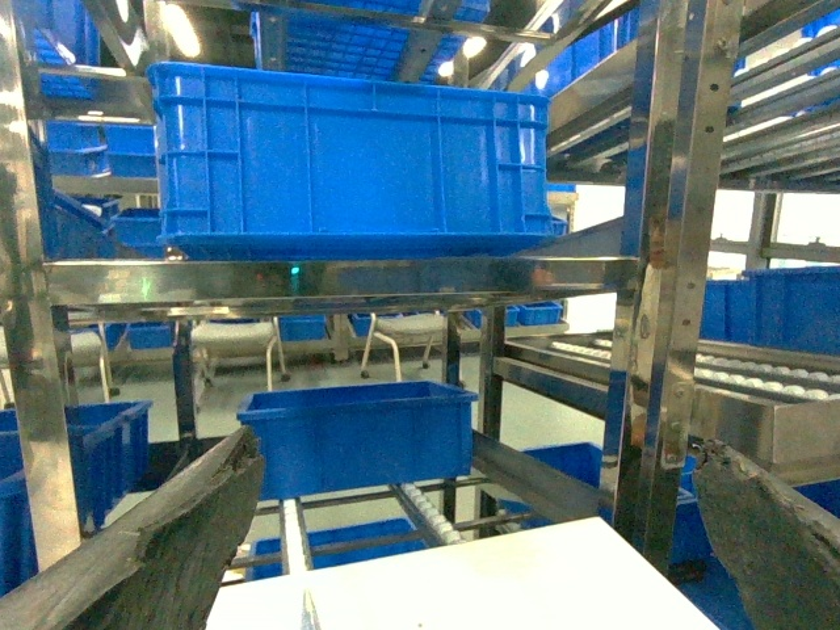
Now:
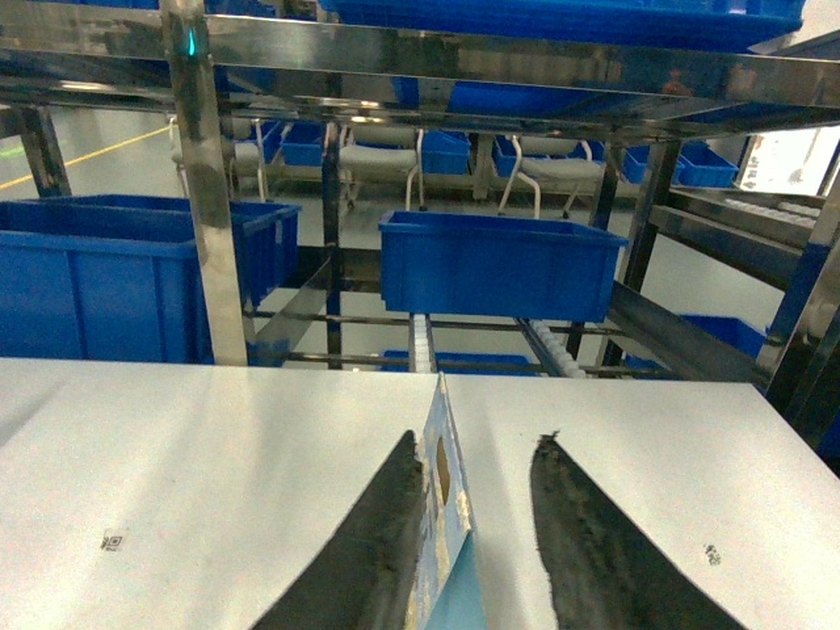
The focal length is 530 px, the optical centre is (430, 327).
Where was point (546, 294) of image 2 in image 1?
[413, 457]
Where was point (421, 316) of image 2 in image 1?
[291, 502]
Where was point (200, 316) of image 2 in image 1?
[26, 559]
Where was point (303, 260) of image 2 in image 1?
[156, 458]
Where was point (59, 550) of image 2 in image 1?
out of view
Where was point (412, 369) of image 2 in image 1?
[285, 568]
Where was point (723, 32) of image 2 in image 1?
[503, 243]
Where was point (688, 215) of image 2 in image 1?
[524, 365]
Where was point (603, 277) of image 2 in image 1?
[461, 434]
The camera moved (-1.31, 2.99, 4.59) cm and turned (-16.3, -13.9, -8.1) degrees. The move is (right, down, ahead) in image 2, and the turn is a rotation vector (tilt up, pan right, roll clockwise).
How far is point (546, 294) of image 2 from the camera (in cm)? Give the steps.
In image 1: (413, 457)
Lens distortion: small
Without the rotation = (413, 457) rotated by (16.3, 13.9, 8.1) degrees = (535, 310)
Shift in y = 310 - 294 = 16 px
Pixels from centre = 310 - 327 = -17 px
Depth = (focal length * move down - pixels from centre * move ahead) / shift = (530 * 2.99 - (-17) * 4.59) / 16 = (1584.7 - (-78.03)) / 16 = 1662.73 / 16 = 103.9 cm
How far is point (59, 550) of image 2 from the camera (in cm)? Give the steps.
In image 1: out of view, so can't triangulate
Depth by eye: about 38.3 cm
